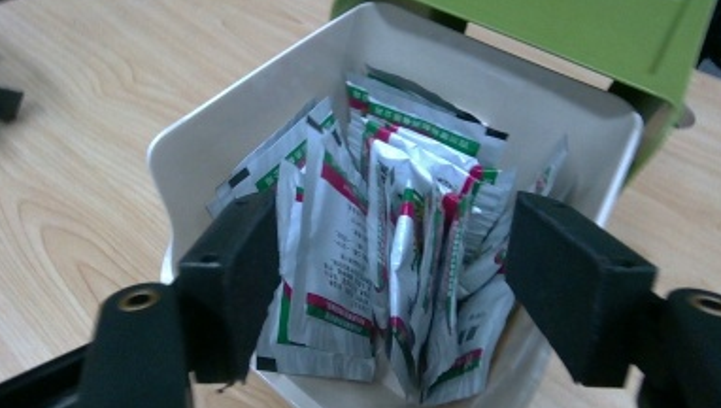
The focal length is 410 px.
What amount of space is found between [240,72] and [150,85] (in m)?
0.073

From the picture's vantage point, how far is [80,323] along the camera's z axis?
206mm

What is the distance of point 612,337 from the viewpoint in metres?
0.072

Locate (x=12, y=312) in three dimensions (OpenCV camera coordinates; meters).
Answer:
(-0.181, 0.056, 0.207)

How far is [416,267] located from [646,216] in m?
0.201

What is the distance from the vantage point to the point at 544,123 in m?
0.182

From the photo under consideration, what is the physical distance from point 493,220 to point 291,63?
11.3cm

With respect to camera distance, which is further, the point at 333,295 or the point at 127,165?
the point at 127,165

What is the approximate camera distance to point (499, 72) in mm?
180

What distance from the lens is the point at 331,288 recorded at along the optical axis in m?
0.166

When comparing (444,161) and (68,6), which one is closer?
(444,161)

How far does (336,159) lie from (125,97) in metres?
0.226

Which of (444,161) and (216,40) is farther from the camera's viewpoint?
(216,40)

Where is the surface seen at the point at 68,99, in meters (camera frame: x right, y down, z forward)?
(-0.226, -0.081, 0.309)

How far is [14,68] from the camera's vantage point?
1.074 ft

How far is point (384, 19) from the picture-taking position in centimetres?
19.5

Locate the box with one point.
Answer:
(236,125)

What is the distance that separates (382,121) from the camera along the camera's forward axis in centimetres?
20.4
